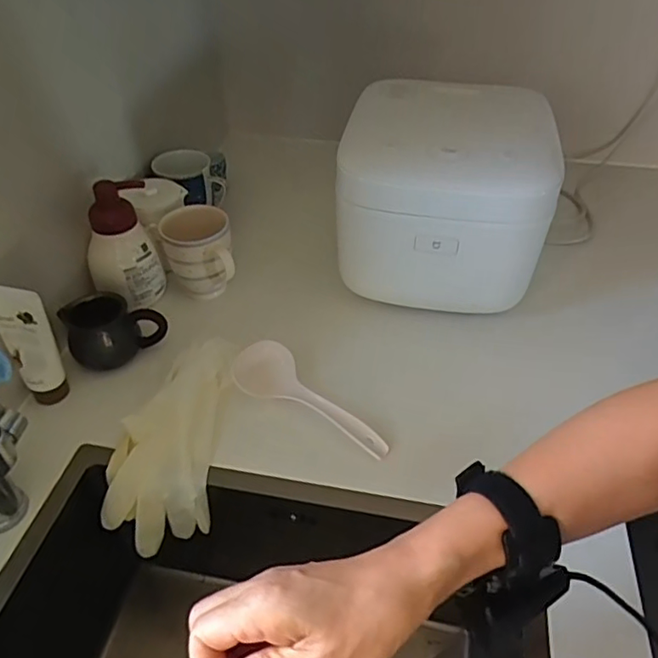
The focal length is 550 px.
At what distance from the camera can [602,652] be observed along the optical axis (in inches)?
16.72

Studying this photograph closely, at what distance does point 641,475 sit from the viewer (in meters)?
0.329

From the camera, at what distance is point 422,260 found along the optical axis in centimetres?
62.4

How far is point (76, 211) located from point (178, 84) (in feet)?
1.441

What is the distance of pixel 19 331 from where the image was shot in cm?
53.9

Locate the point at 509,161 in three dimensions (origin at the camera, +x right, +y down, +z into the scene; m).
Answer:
(0.183, -0.169, 0.562)

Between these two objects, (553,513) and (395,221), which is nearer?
(553,513)

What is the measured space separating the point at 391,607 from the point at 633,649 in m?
0.264

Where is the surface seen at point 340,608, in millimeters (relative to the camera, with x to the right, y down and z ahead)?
(6, 141, 279)

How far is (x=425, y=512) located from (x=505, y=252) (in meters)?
0.288

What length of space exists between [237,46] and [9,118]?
1.962 feet

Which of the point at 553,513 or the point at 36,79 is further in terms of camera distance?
the point at 36,79

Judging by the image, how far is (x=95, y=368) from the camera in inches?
24.62

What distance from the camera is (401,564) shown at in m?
0.295

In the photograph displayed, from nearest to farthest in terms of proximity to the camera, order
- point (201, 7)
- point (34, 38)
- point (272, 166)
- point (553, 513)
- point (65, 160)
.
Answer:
point (553, 513) → point (34, 38) → point (65, 160) → point (201, 7) → point (272, 166)

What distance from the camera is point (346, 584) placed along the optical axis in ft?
0.944

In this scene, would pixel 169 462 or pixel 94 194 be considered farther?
pixel 94 194

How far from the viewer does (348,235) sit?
632 mm

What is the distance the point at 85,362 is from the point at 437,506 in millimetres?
411

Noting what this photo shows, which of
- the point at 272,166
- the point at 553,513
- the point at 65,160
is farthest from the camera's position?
the point at 272,166

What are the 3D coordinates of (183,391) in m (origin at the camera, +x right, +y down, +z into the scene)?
(-0.152, 0.065, 0.579)

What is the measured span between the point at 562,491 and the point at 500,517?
0.041 m

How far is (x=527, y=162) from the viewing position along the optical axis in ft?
1.856
